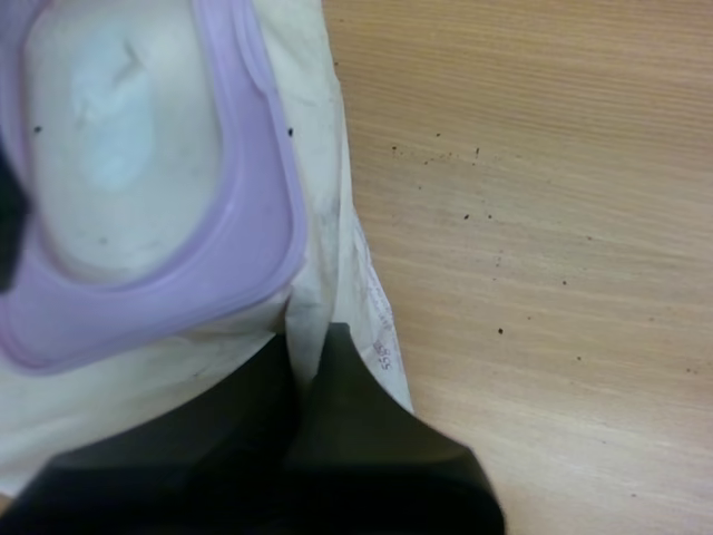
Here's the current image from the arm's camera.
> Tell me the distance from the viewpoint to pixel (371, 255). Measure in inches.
Approximately 6.3 in
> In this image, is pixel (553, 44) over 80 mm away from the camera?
Yes
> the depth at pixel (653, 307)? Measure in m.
Approximately 0.152 m
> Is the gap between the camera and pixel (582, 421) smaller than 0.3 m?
Yes
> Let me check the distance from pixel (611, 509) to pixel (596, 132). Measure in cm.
Approximately 14.1 cm
